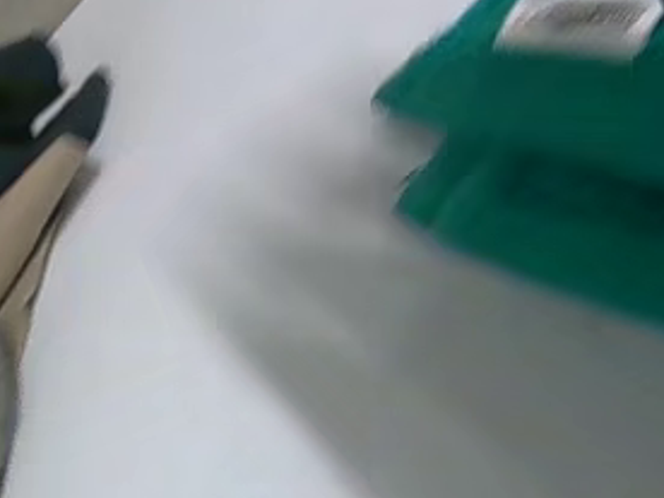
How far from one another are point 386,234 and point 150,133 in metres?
0.16

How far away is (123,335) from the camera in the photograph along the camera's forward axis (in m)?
0.28

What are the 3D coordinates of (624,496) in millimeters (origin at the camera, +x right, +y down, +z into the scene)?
(44, 37, 154)

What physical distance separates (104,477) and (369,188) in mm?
100

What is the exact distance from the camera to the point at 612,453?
15.9 cm

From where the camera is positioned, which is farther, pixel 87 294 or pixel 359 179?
pixel 87 294

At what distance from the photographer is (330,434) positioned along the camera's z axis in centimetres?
19.9

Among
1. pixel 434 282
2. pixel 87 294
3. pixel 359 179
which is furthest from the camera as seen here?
pixel 87 294

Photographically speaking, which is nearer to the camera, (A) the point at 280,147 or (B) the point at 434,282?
(B) the point at 434,282

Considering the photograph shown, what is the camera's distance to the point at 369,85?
0.27 meters

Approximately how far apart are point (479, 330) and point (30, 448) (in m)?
0.15

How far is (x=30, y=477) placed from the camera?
26.9 cm

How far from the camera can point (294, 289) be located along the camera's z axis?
236 millimetres

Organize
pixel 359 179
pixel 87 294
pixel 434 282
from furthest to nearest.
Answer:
pixel 87 294 > pixel 359 179 > pixel 434 282

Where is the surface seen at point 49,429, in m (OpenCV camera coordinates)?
(-0.083, 0.053, 0.278)

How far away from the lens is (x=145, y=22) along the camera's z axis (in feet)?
1.50

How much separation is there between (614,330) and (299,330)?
0.08m

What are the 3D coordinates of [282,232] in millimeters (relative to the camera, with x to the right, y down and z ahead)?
(-14, -5, 255)

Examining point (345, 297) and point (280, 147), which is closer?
point (345, 297)

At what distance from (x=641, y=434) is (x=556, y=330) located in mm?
26

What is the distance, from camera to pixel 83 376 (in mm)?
282

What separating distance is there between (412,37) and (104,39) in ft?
0.92

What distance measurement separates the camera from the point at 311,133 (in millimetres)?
274
